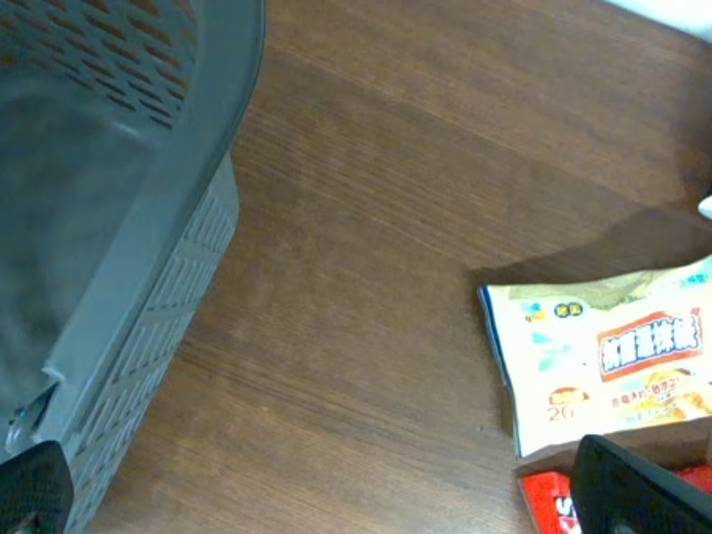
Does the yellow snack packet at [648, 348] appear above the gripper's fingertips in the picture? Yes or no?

Yes.

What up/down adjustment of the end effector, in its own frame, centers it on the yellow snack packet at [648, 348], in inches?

It's 5.5 inches down.

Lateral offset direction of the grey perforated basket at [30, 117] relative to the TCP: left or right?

Left, that's it.

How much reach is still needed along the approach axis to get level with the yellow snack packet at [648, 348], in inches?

Approx. 10.1 inches.

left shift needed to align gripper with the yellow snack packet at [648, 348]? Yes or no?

no

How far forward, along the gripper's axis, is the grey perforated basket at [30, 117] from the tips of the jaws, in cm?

34.9 centimeters from the fingertips.

